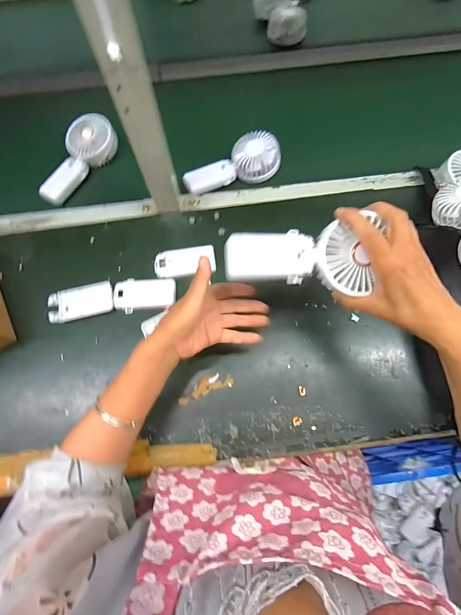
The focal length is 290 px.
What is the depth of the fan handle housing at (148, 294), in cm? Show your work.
Edges: (113, 297), (175, 297)
Actual size ~ 9.7 cm
Size in the image = 175 - 113 = 62 px
Distance = focal length * actual size / size in the image = 290 * 9.7 / 62 = 45.4 cm
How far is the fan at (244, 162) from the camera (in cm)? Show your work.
Edges: (190, 193), (276, 138)
Actual size ~ 18.8 cm
Size in the image = sqrt((276 - 190)**2 + (193 - 138)**2) = 102 px
Distance = focal length * actual size / size in the image = 290 * 18.8 / 102 = 53.5 cm
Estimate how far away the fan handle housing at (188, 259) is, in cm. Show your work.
Edges: (153, 266), (215, 258)
Actual size ~ 9.9 cm
Size in the image = sqrt((215 - 153)**2 + (266 - 258)**2) = 63 px
Distance = focal length * actual size / size in the image = 290 * 9.9 / 63 = 45.6 cm
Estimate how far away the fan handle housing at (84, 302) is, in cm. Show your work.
Edges: (48, 311), (113, 296)
Actual size ~ 10.3 cm
Size in the image = sqrt((113 - 48)**2 + (311 - 296)**2) = 67 px
Distance = focal length * actual size / size in the image = 290 * 10.3 / 67 = 44.6 cm
